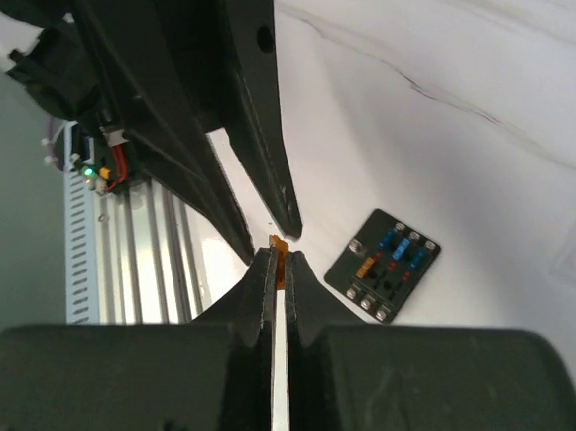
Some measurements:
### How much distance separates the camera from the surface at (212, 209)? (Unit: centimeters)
around 15.3 cm

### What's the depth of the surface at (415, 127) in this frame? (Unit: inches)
around 15.4 in

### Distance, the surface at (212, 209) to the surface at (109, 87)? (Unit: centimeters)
around 6.2 cm

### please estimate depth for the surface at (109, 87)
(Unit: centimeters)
around 15.0 cm

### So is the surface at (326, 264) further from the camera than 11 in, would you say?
yes

